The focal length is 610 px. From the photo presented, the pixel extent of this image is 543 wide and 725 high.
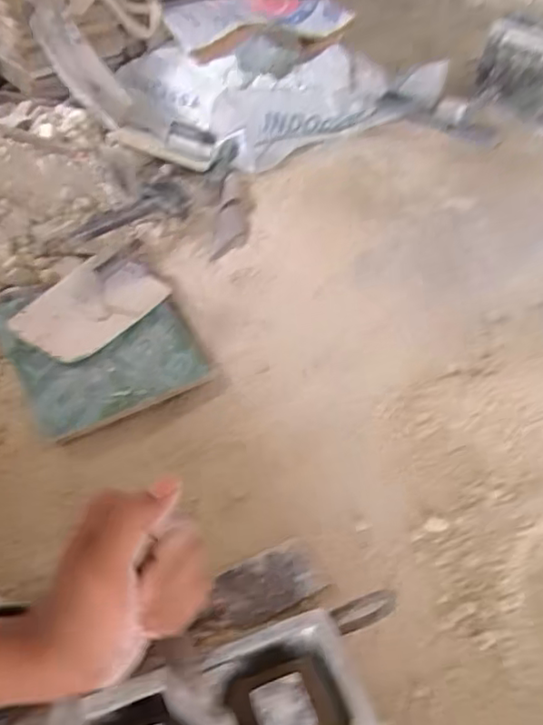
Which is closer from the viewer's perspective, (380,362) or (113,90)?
(380,362)

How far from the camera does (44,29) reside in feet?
3.846

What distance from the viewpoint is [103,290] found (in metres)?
0.930

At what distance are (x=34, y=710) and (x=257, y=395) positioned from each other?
1.577 ft

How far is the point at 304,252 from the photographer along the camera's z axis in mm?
1145

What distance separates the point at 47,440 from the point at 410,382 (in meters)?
0.519

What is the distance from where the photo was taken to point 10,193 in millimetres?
1057

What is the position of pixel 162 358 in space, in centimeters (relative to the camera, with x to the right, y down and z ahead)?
(-16.4, -0.7, 88.8)

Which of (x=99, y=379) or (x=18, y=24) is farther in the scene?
(x=18, y=24)

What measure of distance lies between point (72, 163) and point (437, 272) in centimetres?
70.1

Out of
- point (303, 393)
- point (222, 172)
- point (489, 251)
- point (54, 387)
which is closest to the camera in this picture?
point (54, 387)

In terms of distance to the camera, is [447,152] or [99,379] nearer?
[99,379]

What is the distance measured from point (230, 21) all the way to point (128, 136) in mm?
385

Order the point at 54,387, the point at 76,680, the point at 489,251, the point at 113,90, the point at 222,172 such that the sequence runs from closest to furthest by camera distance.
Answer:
the point at 76,680 < the point at 54,387 < the point at 489,251 < the point at 222,172 < the point at 113,90

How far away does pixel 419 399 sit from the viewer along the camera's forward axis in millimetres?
886

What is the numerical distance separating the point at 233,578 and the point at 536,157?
47.64 inches

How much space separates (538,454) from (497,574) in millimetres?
169

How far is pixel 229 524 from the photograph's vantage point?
0.744 meters

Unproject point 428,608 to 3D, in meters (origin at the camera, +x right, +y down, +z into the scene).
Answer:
(0.166, 0.265, 0.680)

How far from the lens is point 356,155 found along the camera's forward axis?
139.8 centimetres

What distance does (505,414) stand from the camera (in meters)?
0.832

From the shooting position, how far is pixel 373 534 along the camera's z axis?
2.419ft

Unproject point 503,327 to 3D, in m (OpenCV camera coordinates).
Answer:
(0.363, -0.056, 1.015)
